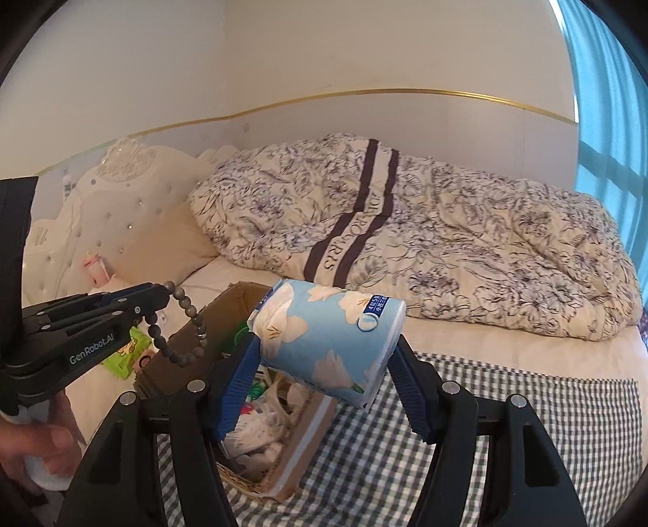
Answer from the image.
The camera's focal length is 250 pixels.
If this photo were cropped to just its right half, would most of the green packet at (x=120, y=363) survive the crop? No.
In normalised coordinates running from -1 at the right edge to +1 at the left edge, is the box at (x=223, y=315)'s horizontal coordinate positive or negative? Positive.
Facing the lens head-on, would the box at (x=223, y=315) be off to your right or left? Right.
